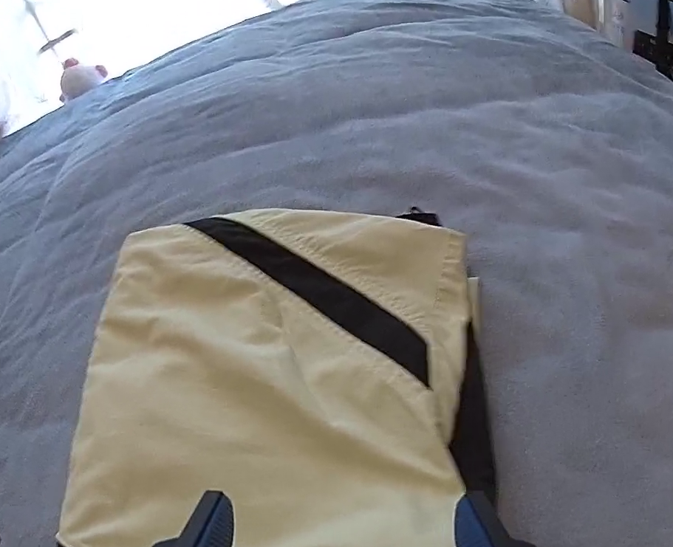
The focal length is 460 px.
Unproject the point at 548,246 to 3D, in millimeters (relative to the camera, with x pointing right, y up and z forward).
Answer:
(165, 28, 330)

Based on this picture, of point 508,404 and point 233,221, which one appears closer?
point 508,404

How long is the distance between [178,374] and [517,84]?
0.516 meters

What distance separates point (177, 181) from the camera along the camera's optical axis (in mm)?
537

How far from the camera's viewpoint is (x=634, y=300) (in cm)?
27.6

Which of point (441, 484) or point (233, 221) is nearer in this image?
point (441, 484)

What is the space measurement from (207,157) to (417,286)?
0.372 m

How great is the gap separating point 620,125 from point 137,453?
55.7cm

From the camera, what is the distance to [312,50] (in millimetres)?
728

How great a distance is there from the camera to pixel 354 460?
0.223 metres

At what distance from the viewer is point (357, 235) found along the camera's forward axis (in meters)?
0.326

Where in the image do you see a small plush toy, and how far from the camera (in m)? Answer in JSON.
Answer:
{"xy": [80, 80], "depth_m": 1.151}

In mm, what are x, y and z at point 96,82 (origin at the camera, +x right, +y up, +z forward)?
(-720, 634, 1169)

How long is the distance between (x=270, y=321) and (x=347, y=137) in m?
0.284

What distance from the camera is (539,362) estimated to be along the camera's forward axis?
266mm

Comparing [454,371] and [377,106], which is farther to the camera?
[377,106]

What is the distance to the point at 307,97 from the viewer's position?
23.44 inches

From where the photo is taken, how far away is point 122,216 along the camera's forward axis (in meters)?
0.523
